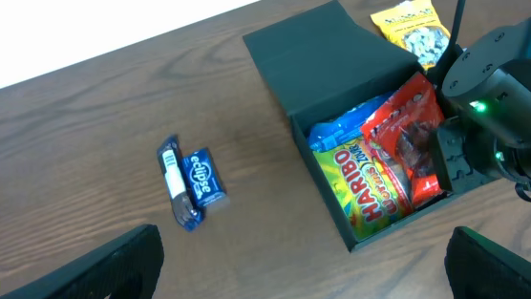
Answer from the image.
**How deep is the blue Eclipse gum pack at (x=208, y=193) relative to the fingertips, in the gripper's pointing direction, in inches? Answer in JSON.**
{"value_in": 10.8}

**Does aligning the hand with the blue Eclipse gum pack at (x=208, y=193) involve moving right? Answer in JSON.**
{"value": false}

